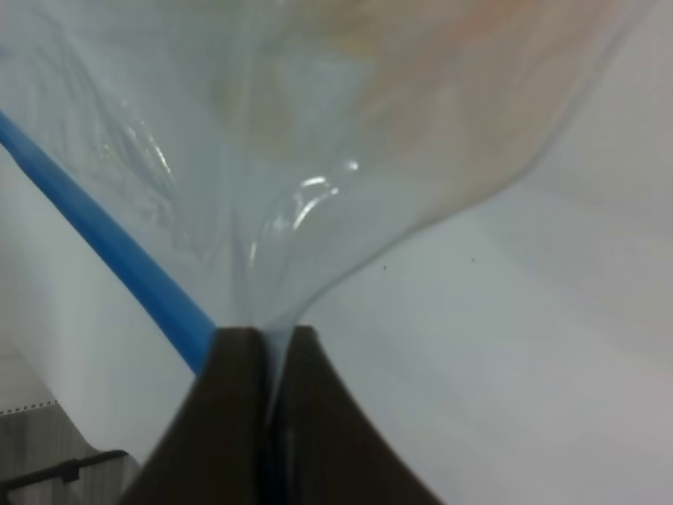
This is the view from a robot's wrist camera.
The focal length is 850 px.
Q1. Which way, and how far, should the hand shift sideways to be centered on the blue strip at (81, 229)?
A1. Left by 0.085m

Q2. Forward distance along the approach axis, fingertips to the blue strip at (81, 229)?
A2. 0.312m

